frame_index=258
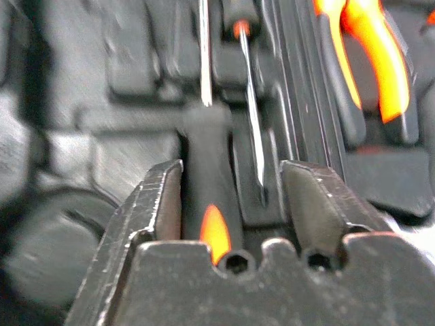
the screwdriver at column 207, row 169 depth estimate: 11 centimetres
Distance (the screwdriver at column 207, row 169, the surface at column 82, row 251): 5 centimetres
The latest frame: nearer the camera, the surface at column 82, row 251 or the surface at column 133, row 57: The surface at column 82, row 251
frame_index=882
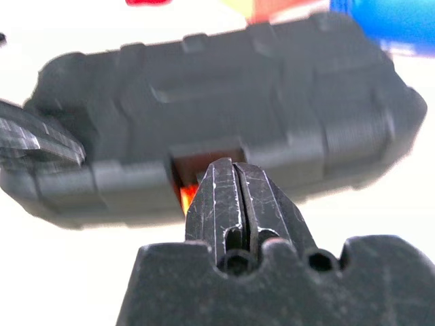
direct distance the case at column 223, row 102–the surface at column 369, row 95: 8 centimetres
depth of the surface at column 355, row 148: 13 centimetres
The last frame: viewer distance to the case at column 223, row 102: 15 centimetres
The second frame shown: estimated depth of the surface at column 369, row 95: 14 centimetres
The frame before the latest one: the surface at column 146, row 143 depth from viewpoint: 11 centimetres
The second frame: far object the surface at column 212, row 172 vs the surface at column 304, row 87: The surface at column 304, row 87
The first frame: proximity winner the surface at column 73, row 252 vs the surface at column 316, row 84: The surface at column 73, row 252
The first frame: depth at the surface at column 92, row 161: 11 centimetres
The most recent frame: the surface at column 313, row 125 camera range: 13 centimetres
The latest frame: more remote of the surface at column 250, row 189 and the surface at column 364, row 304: The surface at column 250, row 189
